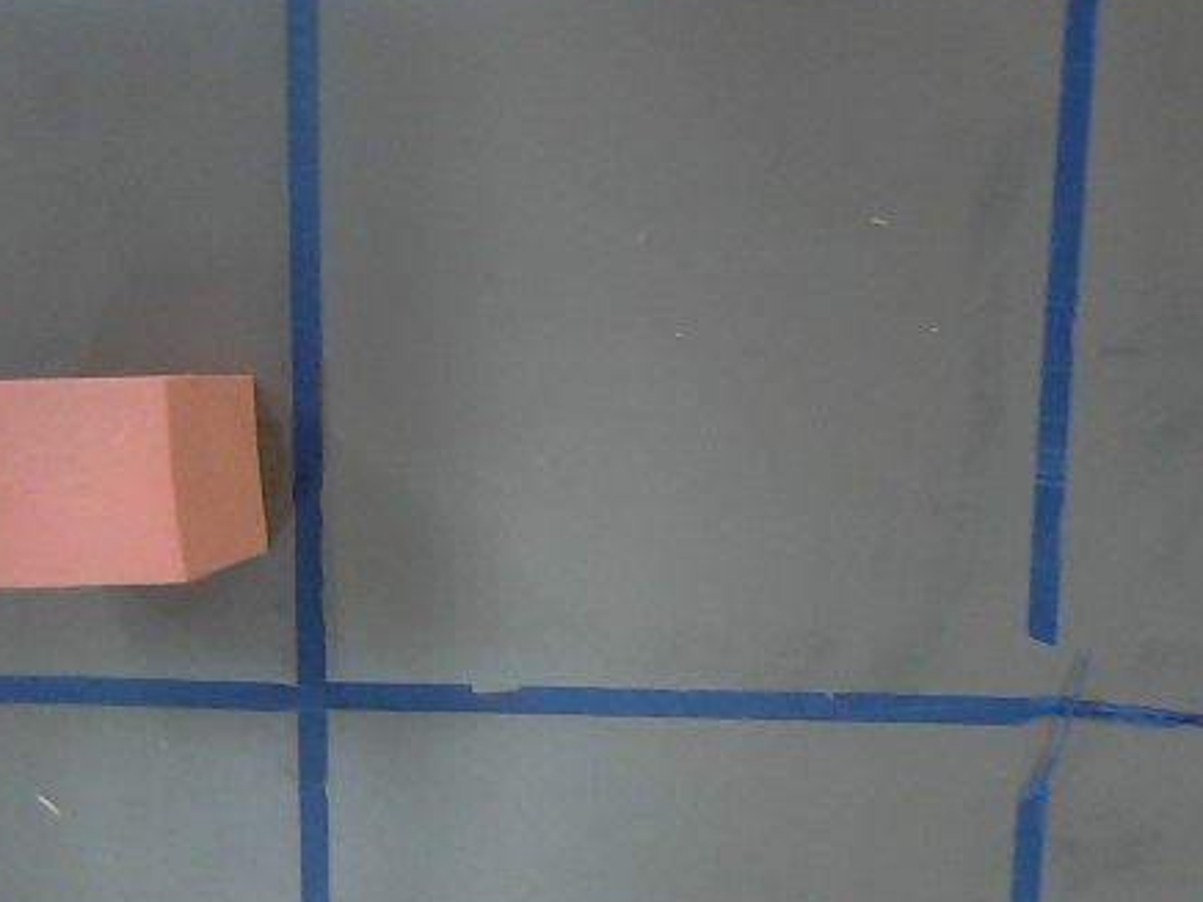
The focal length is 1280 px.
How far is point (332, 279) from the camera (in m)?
0.413
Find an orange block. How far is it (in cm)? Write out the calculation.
Location: (108, 481)
Endpoints: (109, 380), (115, 584)
Size in pixels = √((115 − 109)² + (584 − 380)²) = 204 px
Real size ≈ 5.8 cm
Distance from the camera = focal length × real size / size in pixels = 1280 × 5.8 / 204 = 36.4 cm
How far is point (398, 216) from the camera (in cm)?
40.9
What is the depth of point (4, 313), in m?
0.418
